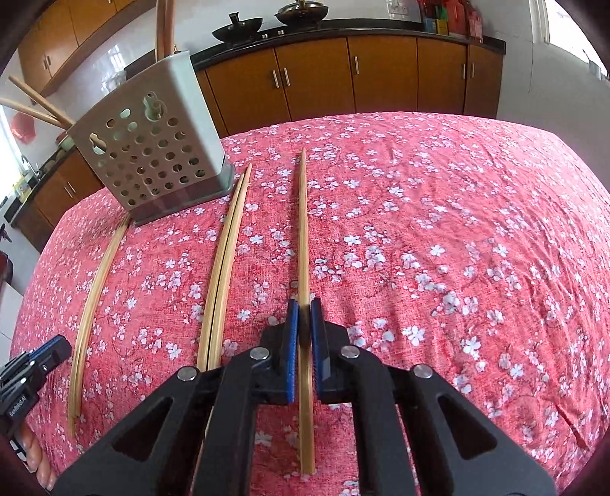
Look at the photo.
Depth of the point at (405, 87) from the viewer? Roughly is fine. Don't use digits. Forty-two inches.
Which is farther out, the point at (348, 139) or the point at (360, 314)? The point at (348, 139).
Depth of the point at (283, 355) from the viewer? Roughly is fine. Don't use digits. Three inches.
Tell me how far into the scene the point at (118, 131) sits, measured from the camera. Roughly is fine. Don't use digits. Five inches.
